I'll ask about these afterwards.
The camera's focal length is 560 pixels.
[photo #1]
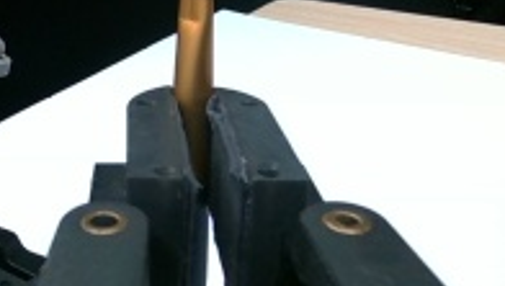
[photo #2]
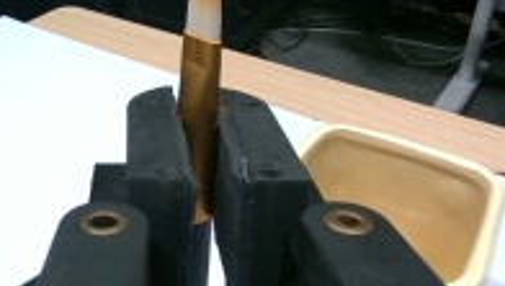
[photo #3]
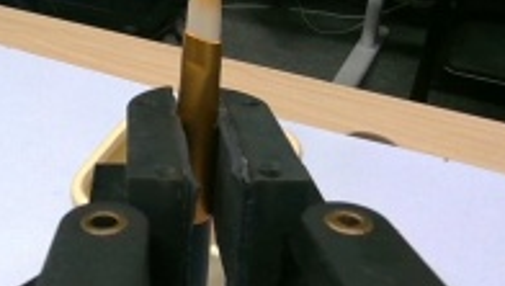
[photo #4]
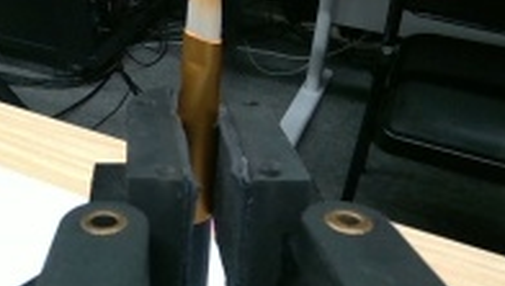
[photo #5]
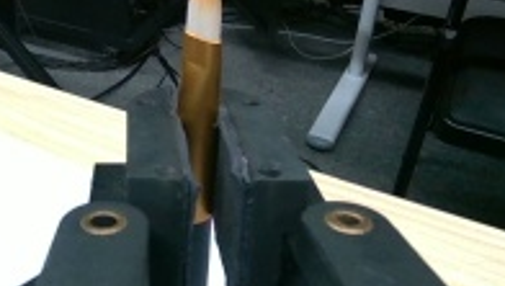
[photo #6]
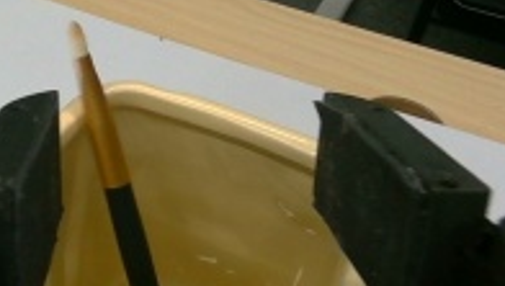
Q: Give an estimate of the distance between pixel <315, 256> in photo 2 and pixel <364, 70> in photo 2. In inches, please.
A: Roughly 72.4 inches.
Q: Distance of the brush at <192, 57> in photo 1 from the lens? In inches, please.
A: Maybe 4.1 inches.
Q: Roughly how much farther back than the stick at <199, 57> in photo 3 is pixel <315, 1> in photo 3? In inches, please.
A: I'd say 80.0 inches.
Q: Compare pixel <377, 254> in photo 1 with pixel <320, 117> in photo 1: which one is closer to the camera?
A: Should be pixel <377, 254> in photo 1.
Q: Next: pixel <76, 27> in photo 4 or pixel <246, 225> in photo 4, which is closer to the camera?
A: Pixel <246, 225> in photo 4, I think.
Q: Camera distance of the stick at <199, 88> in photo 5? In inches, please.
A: That's 3.8 inches.
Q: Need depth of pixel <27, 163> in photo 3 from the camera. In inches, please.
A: It's 15.5 inches away.
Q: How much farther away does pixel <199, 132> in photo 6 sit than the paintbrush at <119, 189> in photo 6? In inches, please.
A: Roughly 1.4 inches.
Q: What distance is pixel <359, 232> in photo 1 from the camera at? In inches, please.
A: About 2.9 inches from the camera.
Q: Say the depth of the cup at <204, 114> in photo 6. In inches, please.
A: I'd estimate 5.8 inches.
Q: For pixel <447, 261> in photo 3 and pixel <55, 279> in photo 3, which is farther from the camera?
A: Pixel <447, 261> in photo 3 lies farther out.
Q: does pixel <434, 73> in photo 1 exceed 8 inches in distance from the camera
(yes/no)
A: Yes
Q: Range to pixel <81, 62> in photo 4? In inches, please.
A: About 66.0 inches.
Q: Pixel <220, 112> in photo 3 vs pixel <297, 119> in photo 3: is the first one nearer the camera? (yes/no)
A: Yes
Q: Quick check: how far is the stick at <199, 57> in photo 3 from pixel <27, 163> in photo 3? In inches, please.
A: Best guess: 13.3 inches.
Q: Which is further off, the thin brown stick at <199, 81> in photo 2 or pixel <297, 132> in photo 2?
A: The farther one is pixel <297, 132> in photo 2.
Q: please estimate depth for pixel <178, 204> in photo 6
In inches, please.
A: The camera is 6.9 inches from pixel <178, 204> in photo 6.
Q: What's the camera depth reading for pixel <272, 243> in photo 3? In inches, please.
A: Depth: 3.2 inches.
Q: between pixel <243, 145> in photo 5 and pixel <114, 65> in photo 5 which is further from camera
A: Looks like pixel <114, 65> in photo 5.
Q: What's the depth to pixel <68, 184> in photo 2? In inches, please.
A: 15.8 inches.
